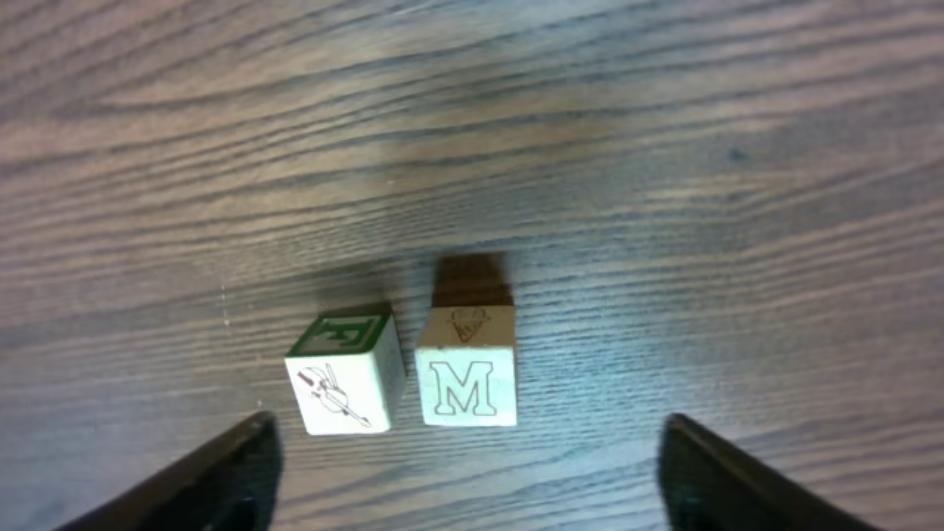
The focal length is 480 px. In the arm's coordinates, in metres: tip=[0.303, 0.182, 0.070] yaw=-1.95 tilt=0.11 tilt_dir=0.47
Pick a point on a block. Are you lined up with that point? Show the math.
Block: pixel (466, 344)
Where the gripper would land: (486, 285)
Error right in the image ≈ -0.004 m
Error up in the image ≈ -0.008 m
Image right, in the arm's axes = (cos(yaw), sin(yaw)) = (cos(-1.95), sin(-1.95)) = (-0.370, -0.929)
Image up, in the arm's axes = (-sin(yaw), cos(yaw)) = (0.929, -0.370)
Move = error right * image right + error up * image up = -0.004 * (-0.370, -0.929) + (-0.008) * (0.929, -0.370) = (-0.006, 0.007) m
Target = tip + move = (0.303, 0.182) + (-0.006, 0.007) = (0.297, 0.189) m
Length of the move = sqrt((-0.006)^2 + 0.007^2) = 0.009 m
Lined up (within 0.02 m)? 0.009 < 0.02, so yes
